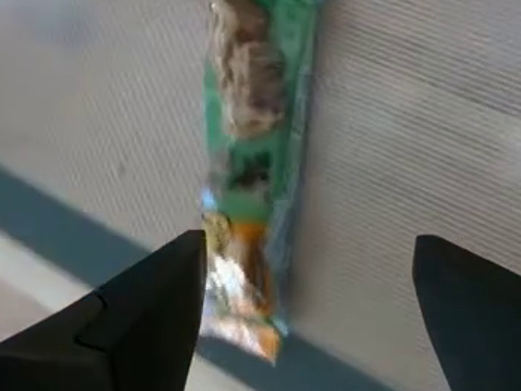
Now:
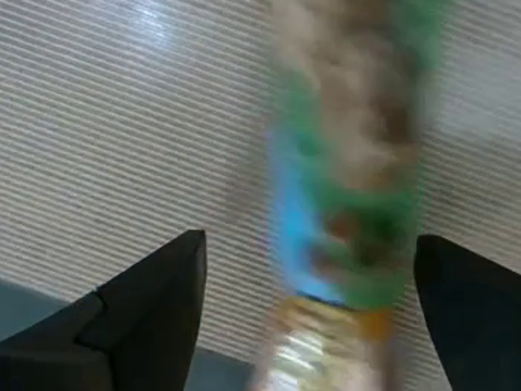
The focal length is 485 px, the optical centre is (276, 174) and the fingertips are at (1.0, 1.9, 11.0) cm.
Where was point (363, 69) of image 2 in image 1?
[250, 63]
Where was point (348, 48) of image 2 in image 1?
[242, 51]
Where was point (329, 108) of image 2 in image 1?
[229, 86]
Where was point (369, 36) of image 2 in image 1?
[255, 44]
